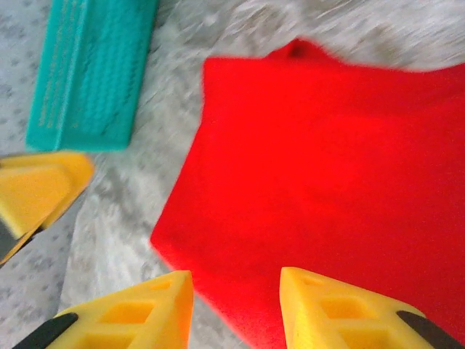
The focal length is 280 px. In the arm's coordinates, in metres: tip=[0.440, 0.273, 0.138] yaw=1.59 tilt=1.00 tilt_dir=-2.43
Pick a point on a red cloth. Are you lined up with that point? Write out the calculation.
Red cloth: at (323, 167)
Spot straight below the gripper: (365, 266)
Gap right in the image ≈ -0.017 m
Gap up in the image ≈ 0.064 m
Image right, in the arm's axes = (cos(yaw), sin(yaw)) = (cos(1.59), sin(1.59)) = (-0.019, 1.000)
Image up, in the arm's axes = (-sin(yaw), cos(yaw)) = (-1.000, -0.019)
Move = gap right × image right + gap up × image up = -0.017 × (-0.019, 1.000) + 0.064 × (-1.000, -0.019) = (-0.064, -0.018) m
Goal = tip + move = (0.440, 0.273) + (-0.064, -0.018) = (0.376, 0.255) m
Distance to move = √((-0.064)² + (-0.018)²) = 0.066 m
Lined up (within 0.02 m)? 0.066 ≥ 0.02, so no
